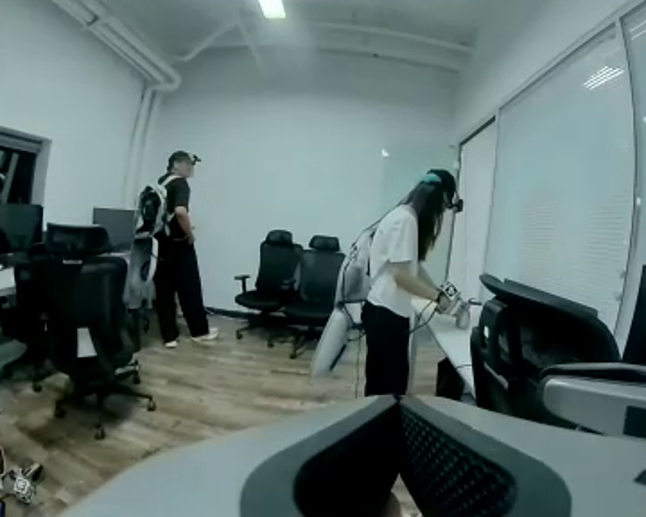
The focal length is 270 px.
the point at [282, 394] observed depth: 194.9 cm
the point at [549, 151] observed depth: 115.8 cm
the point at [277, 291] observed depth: 313.2 cm
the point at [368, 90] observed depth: 299.4 cm
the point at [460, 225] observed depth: 259.1 cm
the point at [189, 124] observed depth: 330.5 cm
